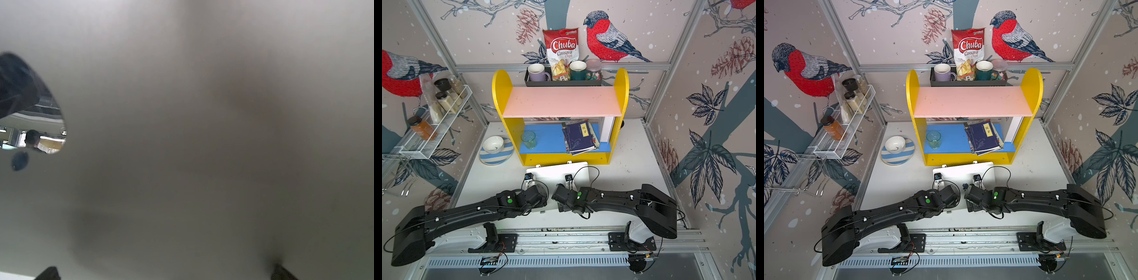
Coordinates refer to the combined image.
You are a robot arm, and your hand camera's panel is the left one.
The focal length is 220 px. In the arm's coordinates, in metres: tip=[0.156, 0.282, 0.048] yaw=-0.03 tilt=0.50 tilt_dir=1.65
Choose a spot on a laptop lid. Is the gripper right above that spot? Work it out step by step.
Laptop lid: pixel (223, 131)
Going straight down, the gripper lands at: (167, 266)
Error right in the picture ≈ 0.017 m
Error up in the picture ≈ 0.056 m
Picture right, in the arm's axes = (cos(yaw), sin(yaw)) = (cos(-0.03), sin(-0.03)) = (1.000, -0.030)
Picture up, in the arm's axes = (-sin(yaw), cos(yaw)) = (0.030, 1.000)
Move = error right × picture right + error up × picture up = 0.017 × (1.000, -0.030) + 0.056 × (0.030, 1.000) = (0.019, 0.055) m
Goal = tip + move = (0.156, 0.282) + (0.019, 0.055) = (0.175, 0.337) m
Distance to move = √(0.019² + 0.055²) = 0.058 m
Lined up (within 0.02 m)? 0.058 ≥ 0.02, so no
